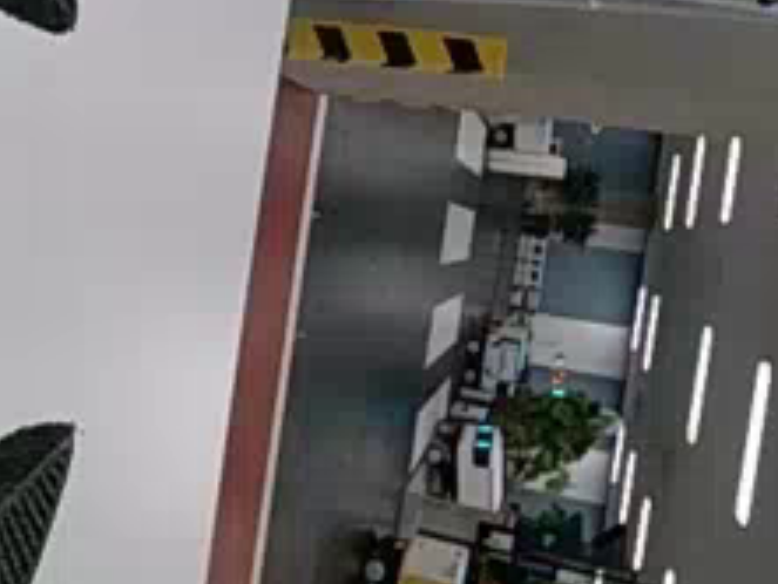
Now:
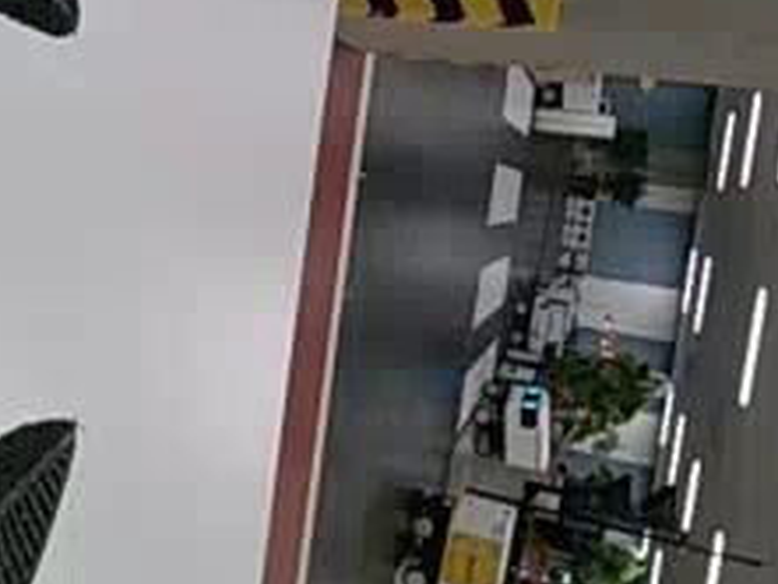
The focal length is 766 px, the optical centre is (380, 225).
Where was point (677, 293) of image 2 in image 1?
[627, 331]
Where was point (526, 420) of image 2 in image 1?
[478, 459]
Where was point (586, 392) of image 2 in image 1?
[538, 430]
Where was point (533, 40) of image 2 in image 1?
[482, 86]
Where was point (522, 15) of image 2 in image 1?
[471, 62]
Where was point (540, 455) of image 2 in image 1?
[493, 495]
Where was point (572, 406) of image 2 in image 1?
[524, 444]
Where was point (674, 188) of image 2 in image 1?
[623, 227]
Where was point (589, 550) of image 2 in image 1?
out of view
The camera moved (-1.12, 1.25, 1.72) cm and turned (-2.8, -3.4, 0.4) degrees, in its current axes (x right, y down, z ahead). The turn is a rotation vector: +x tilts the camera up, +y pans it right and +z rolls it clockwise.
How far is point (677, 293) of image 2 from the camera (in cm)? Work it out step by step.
Same point in image 1: (627, 331)
Lens distortion: small
With the camera's turn undone = (627, 331) rotated by (2.8, 3.4, -0.4) degrees = (677, 293)
Disparity in x = 677 − 677 = 0 px, too small to triangulate
Depth by eye ≈ 1312.5 cm
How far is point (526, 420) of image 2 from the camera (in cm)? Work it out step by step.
Same point in image 1: (478, 459)
Lens distortion: small
With the camera's turn undone = (478, 459) rotated by (2.8, 3.4, -0.4) degrees = (524, 420)
Disparity in x = 524 − 526 = -2 px, too small to triangulate
Depth by eye ≈ 731.2 cm
